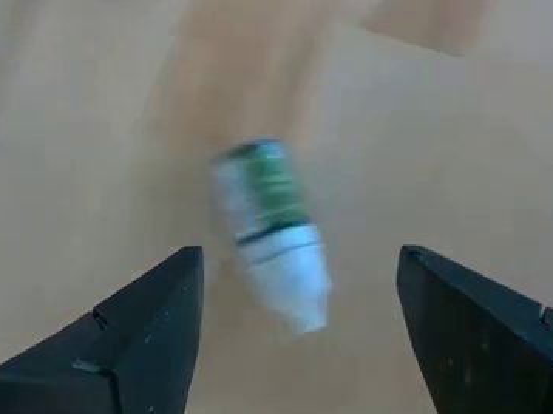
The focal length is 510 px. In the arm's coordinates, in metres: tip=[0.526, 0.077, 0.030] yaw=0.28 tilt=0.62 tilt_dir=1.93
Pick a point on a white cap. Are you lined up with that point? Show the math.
White cap: at (291, 277)
Where the gripper would land, going straight down: (311, 280)
Gap right in the image ≈ -0.005 m
Gap up in the image ≈ 0.000 m
Image right, in the arm's axes = (cos(yaw), sin(yaw)) = (cos(0.28), sin(0.28)) = (0.961, 0.276)
Image up, in the arm's axes = (-sin(yaw), cos(yaw)) = (-0.276, 0.961)
Move = gap right × image right + gap up × image up = -0.005 × (0.961, 0.276) + 0.000 × (-0.276, 0.961) = (-0.005, -0.001) m
Target = tip + move = (0.526, 0.077) + (-0.005, -0.001) = (0.521, 0.076) m
Distance to move = √((-0.005)² + (-0.001)²) = 0.005 m
Lined up (within 0.02 m)? 0.005 < 0.02, so yes
